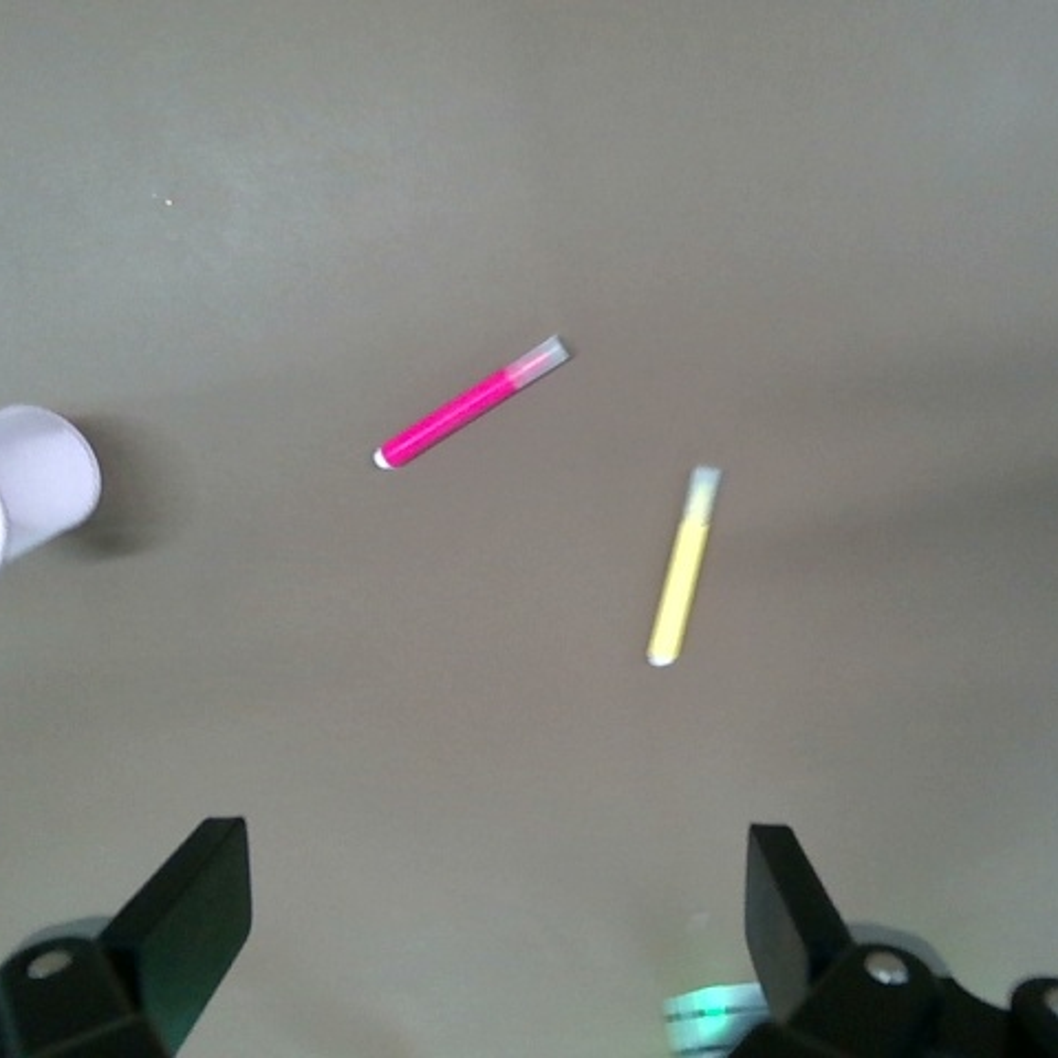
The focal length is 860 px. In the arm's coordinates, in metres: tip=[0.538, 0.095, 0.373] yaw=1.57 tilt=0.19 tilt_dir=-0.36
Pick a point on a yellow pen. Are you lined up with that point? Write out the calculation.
Yellow pen: pixel (682, 571)
Where the gripper would land: (579, 450)
Gap right in the picture ≈ 0.064 m
Gap up in the picture ≈ -0.076 m
Picture right, in the arm's axes = (cos(yaw), sin(yaw)) = (cos(1.57), sin(1.57)) = (0.001, 1.000)
Picture up, in the arm's axes = (-sin(yaw), cos(yaw)) = (-1.000, 0.001)
Move = gap right × picture right + gap up × picture up = 0.064 × (0.001, 1.000) + (-0.076) × (-1.000, 0.001) = (0.076, 0.064) m
Target = tip + move = (0.538, 0.095) + (0.076, 0.064) = (0.614, 0.159) m
Length of the move = √(0.076² + 0.064²) = 0.099 m
Lined up (within 0.02 m)? 0.099 ≥ 0.02, so no
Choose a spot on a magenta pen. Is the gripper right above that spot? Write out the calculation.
Magenta pen: pixel (457, 413)
Where the gripper would land: (579, 450)
Gap right in the picture ≈ -0.074 m
Gap up in the picture ≈ 0.025 m
Picture right, in the arm's axes = (cos(yaw), sin(yaw)) = (cos(1.57), sin(1.57)) = (0.001, 1.000)
Picture up, in the arm's axes = (-sin(yaw), cos(yaw)) = (-1.000, 0.001)
Move = gap right × picture right + gap up × picture up = -0.074 × (0.001, 1.000) + 0.025 × (-1.000, 0.001) = (-0.025, -0.074) m
Target = tip + move = (0.538, 0.095) + (-0.025, -0.074) = (0.513, 0.021) m
Length of the move = √((-0.025)² + (-0.074)²) = 0.078 m
Lined up (within 0.02 m)? 0.078 ≥ 0.02, so no
